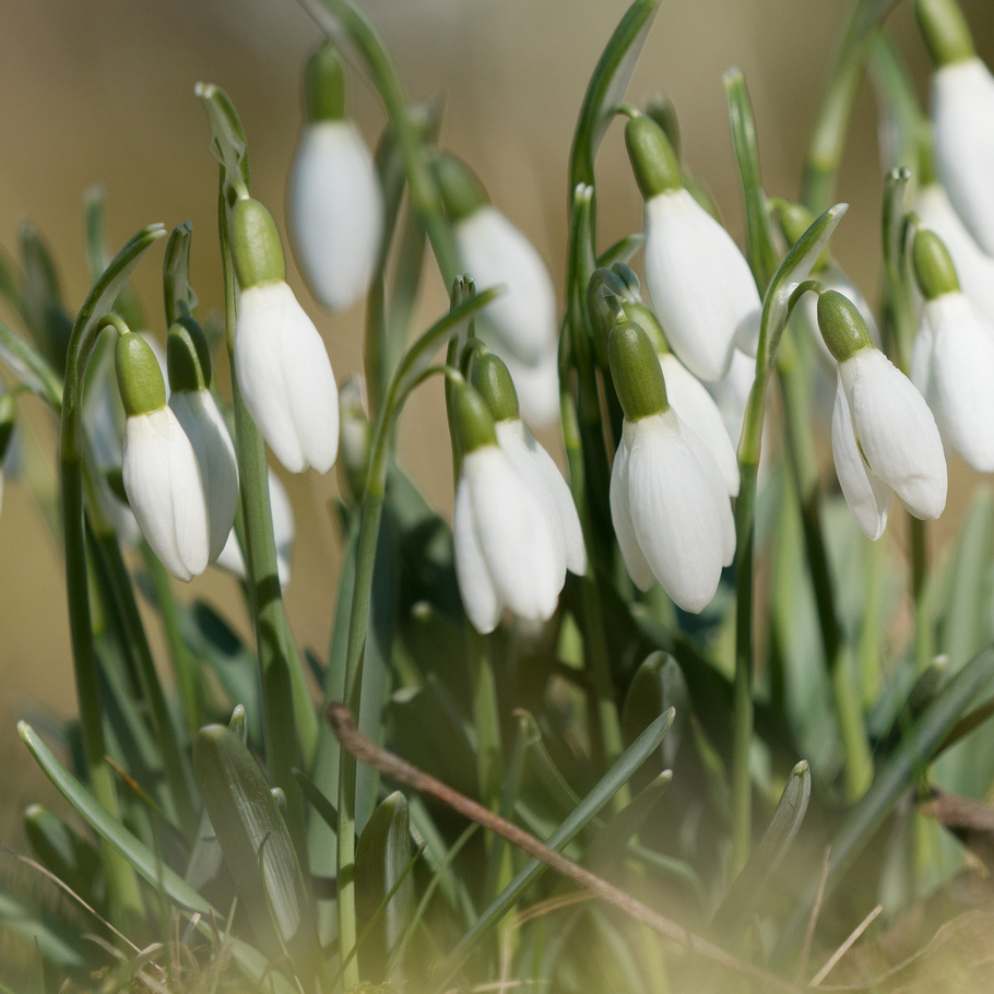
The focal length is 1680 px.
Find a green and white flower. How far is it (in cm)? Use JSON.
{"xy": [331, 192], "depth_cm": 18.1}
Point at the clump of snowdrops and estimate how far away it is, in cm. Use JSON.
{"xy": [555, 606], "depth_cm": 17.2}
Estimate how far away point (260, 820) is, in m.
0.16
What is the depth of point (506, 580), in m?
0.15
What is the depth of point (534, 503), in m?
0.15
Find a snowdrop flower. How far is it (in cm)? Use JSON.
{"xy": [663, 482], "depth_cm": 14.9}
